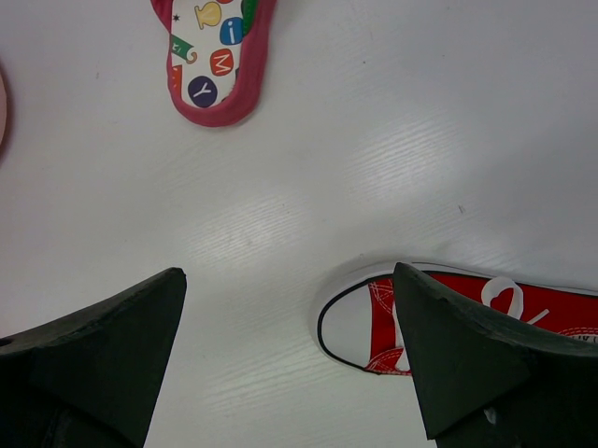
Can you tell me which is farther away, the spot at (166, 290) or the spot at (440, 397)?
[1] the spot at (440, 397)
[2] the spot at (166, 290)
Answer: [2]
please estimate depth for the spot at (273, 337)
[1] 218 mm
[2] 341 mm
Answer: [2]
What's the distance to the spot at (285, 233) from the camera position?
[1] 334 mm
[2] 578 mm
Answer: [1]
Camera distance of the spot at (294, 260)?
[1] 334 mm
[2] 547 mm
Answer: [1]
